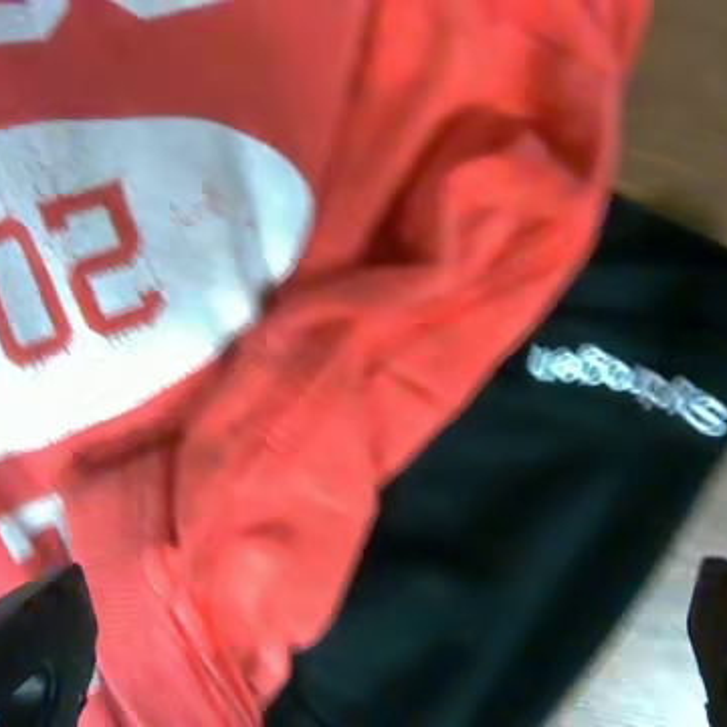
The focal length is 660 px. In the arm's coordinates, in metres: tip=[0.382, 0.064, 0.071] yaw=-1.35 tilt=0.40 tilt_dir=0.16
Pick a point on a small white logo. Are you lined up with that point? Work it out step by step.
Small white logo: pixel (627, 388)
Where the gripper would land: (386, 490)
Error right in the picture ~ 0.061 m
Error up in the picture ~ 0.024 m
Picture right, in the arm's axes = (cos(yaw), sin(yaw)) = (cos(-1.35), sin(-1.35)) = (0.219, -0.976)
Picture up, in the arm's axes = (-sin(yaw), cos(yaw)) = (0.976, 0.219)
Move = error right * picture right + error up * picture up = 0.061 * (0.219, -0.976) + 0.024 * (0.976, 0.219) = (0.037, -0.054) m
Goal = tip + move = (0.382, 0.064) + (0.037, -0.054) = (0.419, 0.010) m
Length of the move = sqrt(0.037**2 + (-0.054)**2) = 0.065 m
Lined up (within 0.02 m)? 0.065 >= 0.02, so no
